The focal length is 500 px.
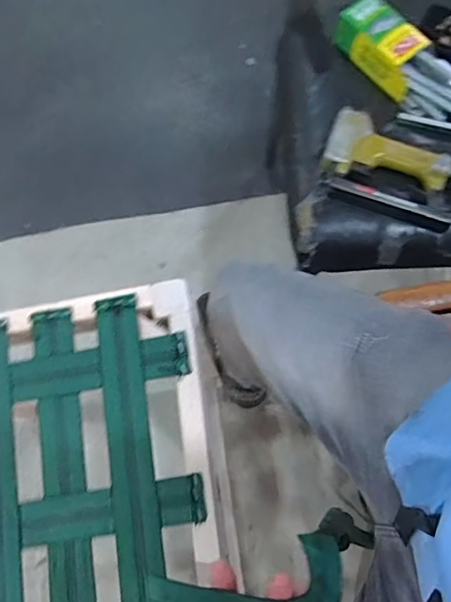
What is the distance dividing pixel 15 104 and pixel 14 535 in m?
1.293

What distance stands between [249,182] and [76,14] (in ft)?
2.677

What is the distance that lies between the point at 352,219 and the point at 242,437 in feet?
1.810

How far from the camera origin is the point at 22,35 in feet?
5.042

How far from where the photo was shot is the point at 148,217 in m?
1.213

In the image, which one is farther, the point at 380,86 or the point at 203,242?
the point at 203,242

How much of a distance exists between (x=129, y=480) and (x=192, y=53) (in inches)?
48.43

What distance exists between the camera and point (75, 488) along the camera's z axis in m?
0.486

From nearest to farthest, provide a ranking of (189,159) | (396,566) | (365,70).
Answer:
1. (396,566)
2. (365,70)
3. (189,159)

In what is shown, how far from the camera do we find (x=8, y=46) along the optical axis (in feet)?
4.975

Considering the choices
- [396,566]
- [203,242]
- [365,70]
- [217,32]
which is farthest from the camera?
[217,32]

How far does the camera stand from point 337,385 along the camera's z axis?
1.826 feet

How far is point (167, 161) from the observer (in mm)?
1332

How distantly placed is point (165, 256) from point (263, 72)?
571mm

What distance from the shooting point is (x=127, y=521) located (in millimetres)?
473

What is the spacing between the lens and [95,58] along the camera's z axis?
1512 millimetres

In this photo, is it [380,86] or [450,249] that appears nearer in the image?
[450,249]

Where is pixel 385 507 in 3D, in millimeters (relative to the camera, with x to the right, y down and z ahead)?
(167, 218, 515)

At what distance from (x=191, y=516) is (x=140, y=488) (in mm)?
57

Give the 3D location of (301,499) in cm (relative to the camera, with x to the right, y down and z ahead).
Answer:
(15.2, 40.3, 98.5)

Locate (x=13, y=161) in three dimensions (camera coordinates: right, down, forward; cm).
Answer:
(-57.0, -36.8, 138.3)

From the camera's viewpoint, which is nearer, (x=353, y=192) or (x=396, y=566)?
(x=396, y=566)

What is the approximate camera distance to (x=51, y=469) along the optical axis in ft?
1.613
